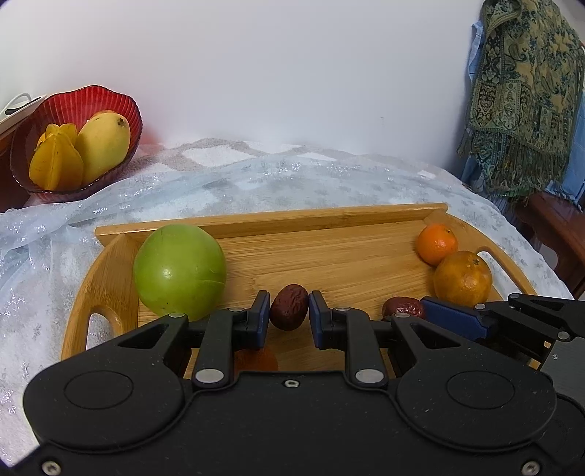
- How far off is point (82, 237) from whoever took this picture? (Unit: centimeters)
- Approximately 20.5 cm.
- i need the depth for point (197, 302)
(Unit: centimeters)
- That's 14.1 cm.
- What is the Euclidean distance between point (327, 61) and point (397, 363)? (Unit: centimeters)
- Around 51.0 cm.
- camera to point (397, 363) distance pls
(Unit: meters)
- 0.082 m or so.
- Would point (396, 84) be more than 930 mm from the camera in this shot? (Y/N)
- N
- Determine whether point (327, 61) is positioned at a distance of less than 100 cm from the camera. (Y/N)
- Y
